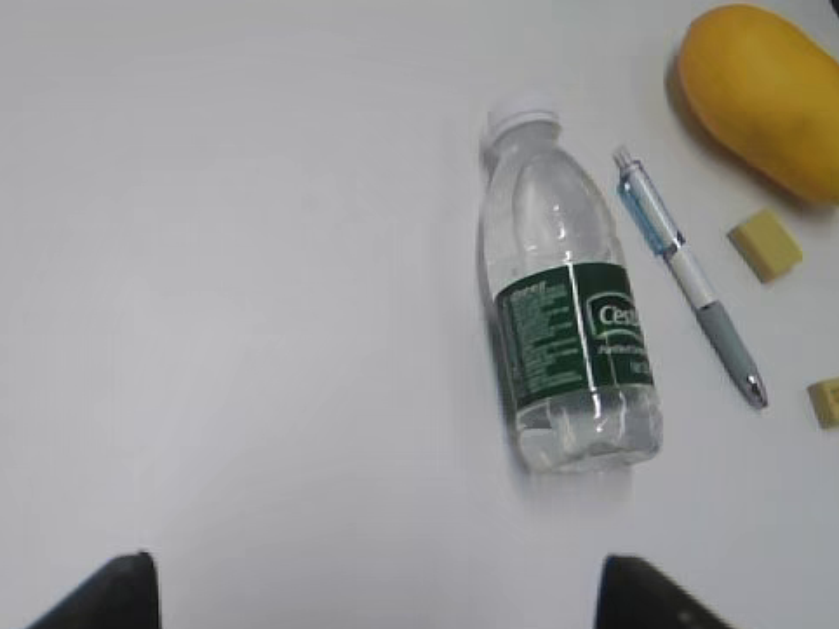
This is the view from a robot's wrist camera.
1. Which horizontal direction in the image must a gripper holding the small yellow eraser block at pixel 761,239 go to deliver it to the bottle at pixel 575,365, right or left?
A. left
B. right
A.
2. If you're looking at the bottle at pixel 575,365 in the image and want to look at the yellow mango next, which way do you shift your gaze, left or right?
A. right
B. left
A.
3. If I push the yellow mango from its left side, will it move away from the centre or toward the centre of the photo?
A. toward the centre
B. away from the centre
B.
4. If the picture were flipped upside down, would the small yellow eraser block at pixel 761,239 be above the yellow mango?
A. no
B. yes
B.
